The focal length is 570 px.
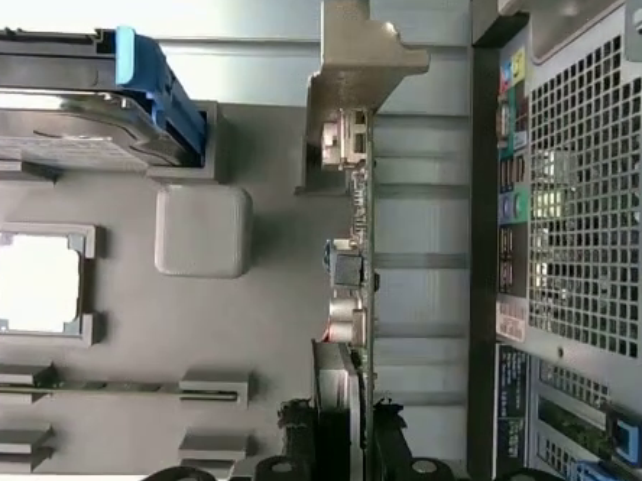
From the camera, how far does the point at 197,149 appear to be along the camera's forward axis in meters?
0.267

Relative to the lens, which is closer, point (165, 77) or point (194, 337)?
point (165, 77)

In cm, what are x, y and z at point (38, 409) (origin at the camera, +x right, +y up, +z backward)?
(-15.5, -9.3, -30.4)

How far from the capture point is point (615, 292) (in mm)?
202

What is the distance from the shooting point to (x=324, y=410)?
13.9cm

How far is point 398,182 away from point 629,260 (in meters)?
0.152

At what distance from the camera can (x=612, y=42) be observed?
20.5 centimetres

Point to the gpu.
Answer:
(346, 273)

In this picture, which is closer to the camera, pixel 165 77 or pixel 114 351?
pixel 165 77

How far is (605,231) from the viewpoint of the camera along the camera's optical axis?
0.206 m

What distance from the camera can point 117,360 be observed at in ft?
1.011

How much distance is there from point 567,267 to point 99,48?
7.54 inches

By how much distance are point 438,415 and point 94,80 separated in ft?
0.831

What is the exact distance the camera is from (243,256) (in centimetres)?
17.6

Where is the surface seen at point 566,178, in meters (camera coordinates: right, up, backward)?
(0.102, 0.026, -0.238)

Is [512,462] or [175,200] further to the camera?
[512,462]

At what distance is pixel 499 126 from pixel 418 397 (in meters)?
0.156

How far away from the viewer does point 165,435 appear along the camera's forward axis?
307 mm
